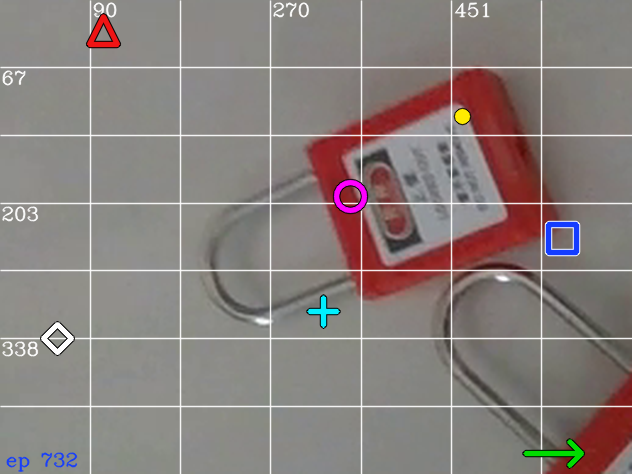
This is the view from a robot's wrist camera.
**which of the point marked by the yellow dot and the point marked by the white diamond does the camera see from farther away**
The point marked by the white diamond

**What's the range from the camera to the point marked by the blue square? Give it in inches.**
Approximately 8.6 inches

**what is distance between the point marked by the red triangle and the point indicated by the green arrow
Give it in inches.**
Approximately 6.6 inches

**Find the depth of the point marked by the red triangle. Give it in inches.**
Approximately 10.5 inches

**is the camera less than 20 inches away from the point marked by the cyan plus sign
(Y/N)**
Y

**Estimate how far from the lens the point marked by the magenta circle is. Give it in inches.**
Approximately 8.5 inches

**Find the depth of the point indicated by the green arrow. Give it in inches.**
Approximately 7.9 inches

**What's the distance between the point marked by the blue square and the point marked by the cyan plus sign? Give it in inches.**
Approximately 2.5 inches

